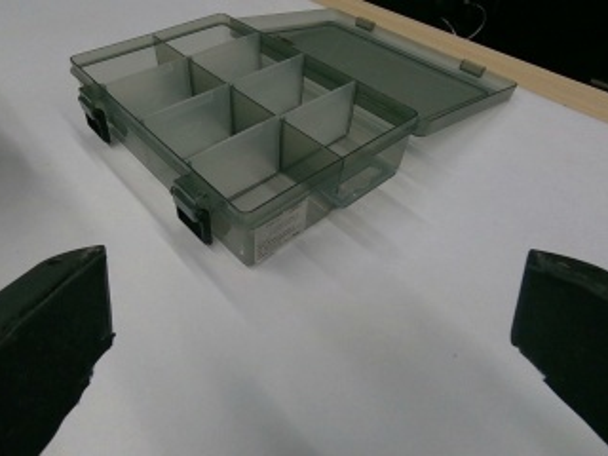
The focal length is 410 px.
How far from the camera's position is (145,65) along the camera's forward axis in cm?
29.5

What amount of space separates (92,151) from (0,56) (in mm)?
190

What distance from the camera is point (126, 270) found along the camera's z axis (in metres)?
0.206

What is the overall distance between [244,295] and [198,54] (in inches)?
7.03

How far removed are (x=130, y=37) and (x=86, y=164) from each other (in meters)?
0.193

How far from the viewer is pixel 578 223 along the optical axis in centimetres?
24.9

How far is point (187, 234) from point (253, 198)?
4.5 cm

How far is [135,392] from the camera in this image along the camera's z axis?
165mm

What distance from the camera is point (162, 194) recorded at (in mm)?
243

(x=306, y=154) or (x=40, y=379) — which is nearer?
(x=40, y=379)

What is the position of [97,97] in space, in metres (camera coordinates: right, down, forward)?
(-0.130, -0.082, 0.249)

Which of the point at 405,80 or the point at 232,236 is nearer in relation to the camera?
the point at 232,236

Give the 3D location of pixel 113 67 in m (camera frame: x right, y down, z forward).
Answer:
(-0.135, -0.114, 0.280)

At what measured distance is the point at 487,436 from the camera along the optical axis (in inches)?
6.52

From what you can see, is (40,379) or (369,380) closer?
(40,379)

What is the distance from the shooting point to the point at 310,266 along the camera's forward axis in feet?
0.706

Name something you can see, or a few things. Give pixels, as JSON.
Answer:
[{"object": "box", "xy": [247, 124]}]

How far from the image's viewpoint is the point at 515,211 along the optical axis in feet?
0.829
